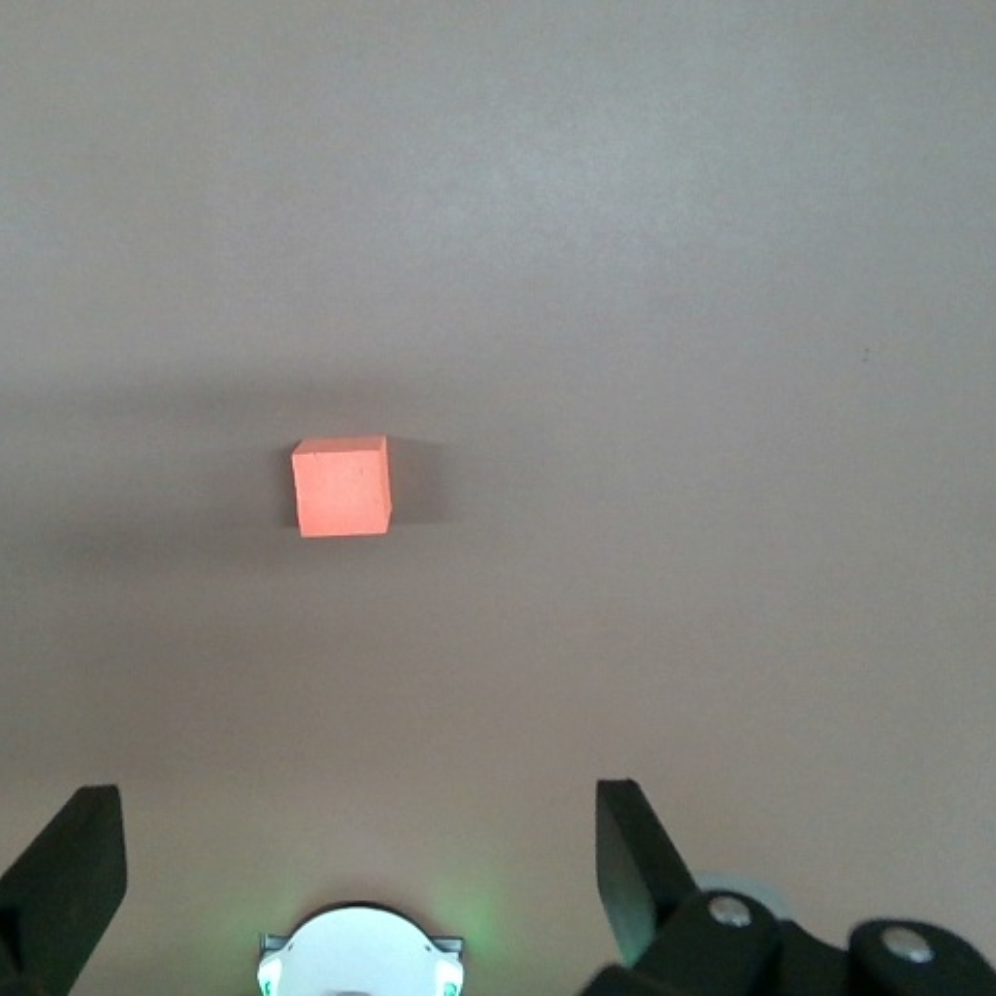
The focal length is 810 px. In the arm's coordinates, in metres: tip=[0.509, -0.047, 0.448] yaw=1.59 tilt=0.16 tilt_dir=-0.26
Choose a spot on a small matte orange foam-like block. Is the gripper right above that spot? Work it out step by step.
Small matte orange foam-like block: at (343, 484)
Spot straight below the gripper: (419, 418)
Error right in the image ≈ -0.052 m
Error up in the image ≈ -0.035 m
Image right, in the arm's axes = (cos(yaw), sin(yaw)) = (cos(1.59), sin(1.59)) = (-0.019, 1.000)
Image up, in the arm's axes = (-sin(yaw), cos(yaw)) = (-1.000, -0.019)
Move = error right * image right + error up * image up = -0.052 * (-0.019, 1.000) + (-0.035) * (-1.000, -0.019) = (0.036, -0.051) m
Goal = tip + move = (0.509, -0.047) + (0.036, -0.051) = (0.545, -0.098) m
Length of the move = sqrt(0.036^2 + (-0.051)^2) = 0.062 m
Lined up (within 0.02 m)? 0.062 >= 0.02, so no
